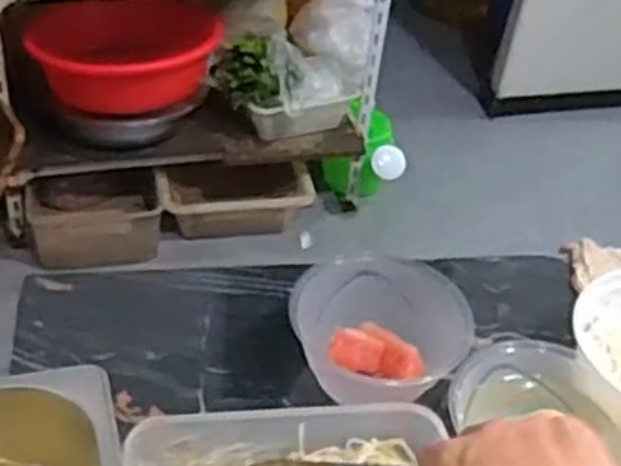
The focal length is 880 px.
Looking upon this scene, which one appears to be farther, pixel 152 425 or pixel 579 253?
pixel 579 253

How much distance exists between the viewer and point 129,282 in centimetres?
82.1

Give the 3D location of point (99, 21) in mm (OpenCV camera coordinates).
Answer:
(-437, -436, 1801)

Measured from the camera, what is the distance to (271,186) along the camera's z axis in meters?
2.16

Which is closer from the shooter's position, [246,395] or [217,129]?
[246,395]

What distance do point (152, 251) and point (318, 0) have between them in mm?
751

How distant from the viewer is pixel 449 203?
2.43 m

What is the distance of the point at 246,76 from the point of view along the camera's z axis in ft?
6.33

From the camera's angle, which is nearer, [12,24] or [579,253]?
[579,253]

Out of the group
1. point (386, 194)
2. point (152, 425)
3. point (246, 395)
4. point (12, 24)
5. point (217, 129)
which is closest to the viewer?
point (152, 425)

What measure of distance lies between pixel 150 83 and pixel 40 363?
1274 mm

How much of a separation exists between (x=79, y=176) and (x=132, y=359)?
139.1 centimetres

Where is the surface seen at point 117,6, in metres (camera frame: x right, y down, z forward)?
(-0.403, -0.472, 1.818)

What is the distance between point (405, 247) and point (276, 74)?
66.4 centimetres

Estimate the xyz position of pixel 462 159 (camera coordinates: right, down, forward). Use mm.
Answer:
(430, -209, 2526)

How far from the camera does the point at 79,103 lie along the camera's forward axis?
1.89 metres

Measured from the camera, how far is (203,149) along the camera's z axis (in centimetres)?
203.5

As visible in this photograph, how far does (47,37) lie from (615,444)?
1457 millimetres

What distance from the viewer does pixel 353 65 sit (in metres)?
2.11

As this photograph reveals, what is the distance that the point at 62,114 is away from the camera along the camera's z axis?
1.88 metres

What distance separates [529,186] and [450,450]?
209.0cm

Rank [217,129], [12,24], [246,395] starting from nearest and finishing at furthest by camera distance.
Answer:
[246,395]
[12,24]
[217,129]

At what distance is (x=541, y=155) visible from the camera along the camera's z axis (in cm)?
247.0
